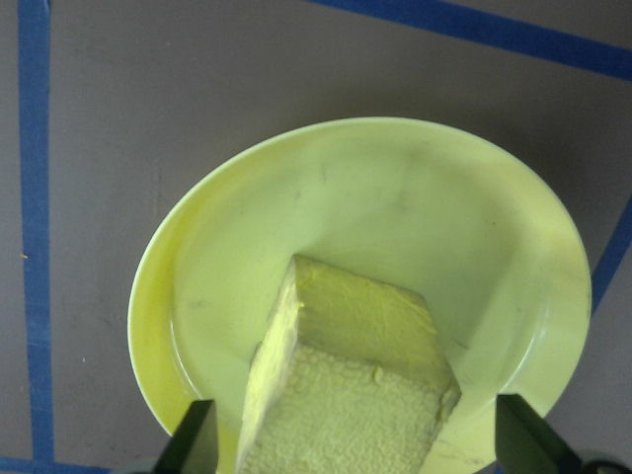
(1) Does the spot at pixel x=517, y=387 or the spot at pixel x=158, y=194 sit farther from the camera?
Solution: spot at pixel x=517, y=387
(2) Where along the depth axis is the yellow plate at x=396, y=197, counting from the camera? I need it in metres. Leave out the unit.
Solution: 0.179
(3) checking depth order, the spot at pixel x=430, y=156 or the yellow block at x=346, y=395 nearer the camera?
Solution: yellow block at x=346, y=395
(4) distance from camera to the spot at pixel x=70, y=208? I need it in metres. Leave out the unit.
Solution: 0.176
